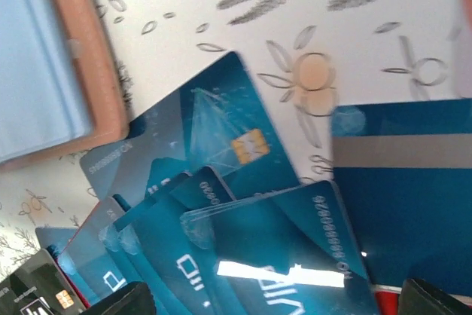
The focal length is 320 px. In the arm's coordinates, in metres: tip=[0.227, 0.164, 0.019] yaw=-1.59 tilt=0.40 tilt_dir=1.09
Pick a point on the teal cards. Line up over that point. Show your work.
Teal cards: pixel (291, 256)
Going straight down, the gripper lands at: (292, 278)
Gap right in the image ~ 0.000 m
Gap up in the image ~ 0.007 m
Image right, in the arm's axes = (cos(yaw), sin(yaw)) = (cos(-1.59), sin(-1.59)) = (-0.019, -1.000)
Image up, in the arm's axes = (-sin(yaw), cos(yaw)) = (1.000, -0.019)
Move = gap right * image right + gap up * image up = 0.000 * (-0.019, -1.000) + 0.007 * (1.000, -0.019) = (0.007, 0.000) m
Goal = tip + move = (0.227, 0.164) + (0.007, 0.000) = (0.234, 0.164) m
Length of the move = sqrt(0.007**2 + 0.000**2) = 0.007 m
Already lined up (within 0.02 m)? 0.007 < 0.02, so yes
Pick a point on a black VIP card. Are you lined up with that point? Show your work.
Black VIP card: pixel (35, 305)
Going straight down, the gripper lands at: (292, 278)
Gap right in the image ~ -0.148 m
Gap up in the image ~ -0.050 m
Image right, in the arm's axes = (cos(yaw), sin(yaw)) = (cos(-1.59), sin(-1.59)) = (-0.019, -1.000)
Image up, in the arm's axes = (-sin(yaw), cos(yaw)) = (1.000, -0.019)
Move = gap right * image right + gap up * image up = -0.148 * (-0.019, -1.000) + (-0.050) * (1.000, -0.019) = (-0.047, 0.149) m
Goal = tip + move = (0.227, 0.164) + (-0.047, 0.149) = (0.180, 0.313) m
Length of the move = sqrt((-0.047)**2 + 0.149**2) = 0.156 m
Lined up (within 0.02 m)? 0.156 >= 0.02, so no
